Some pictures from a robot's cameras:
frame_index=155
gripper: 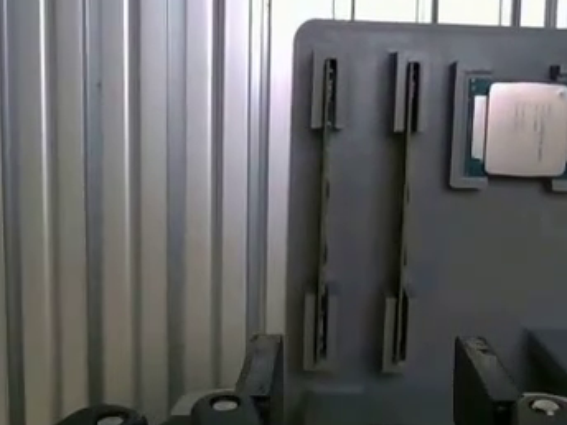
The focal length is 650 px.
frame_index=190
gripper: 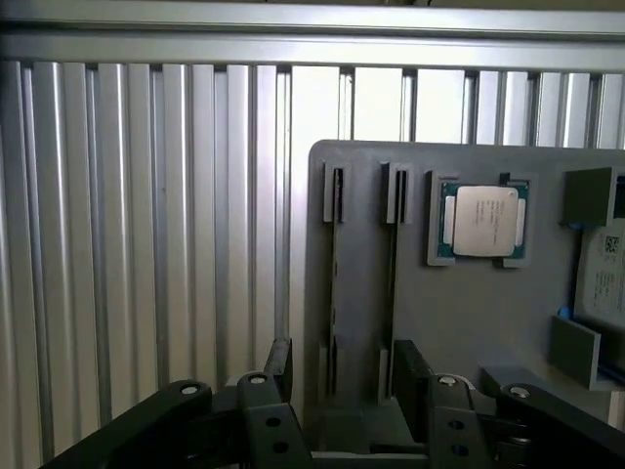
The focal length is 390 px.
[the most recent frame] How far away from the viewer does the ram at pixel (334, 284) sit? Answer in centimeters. 24.2 cm
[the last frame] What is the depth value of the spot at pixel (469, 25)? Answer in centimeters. 23.7 cm
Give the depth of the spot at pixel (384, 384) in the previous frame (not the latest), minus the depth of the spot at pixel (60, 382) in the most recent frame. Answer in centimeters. 6.4 cm
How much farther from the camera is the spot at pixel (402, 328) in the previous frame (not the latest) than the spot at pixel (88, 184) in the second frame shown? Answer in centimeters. 5.5 cm
